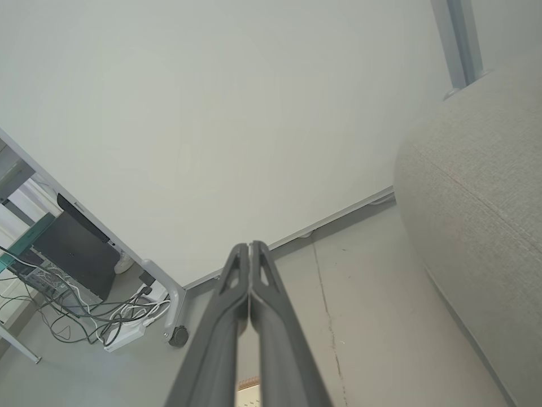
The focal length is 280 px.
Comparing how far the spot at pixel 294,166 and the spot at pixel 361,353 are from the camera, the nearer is the spot at pixel 361,353.
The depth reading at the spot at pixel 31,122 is 23.6 inches.
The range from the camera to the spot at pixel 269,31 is 21.9 inches.
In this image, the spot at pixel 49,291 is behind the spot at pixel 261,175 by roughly 20.6 inches.
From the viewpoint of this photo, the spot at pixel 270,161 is 27.7 inches away.
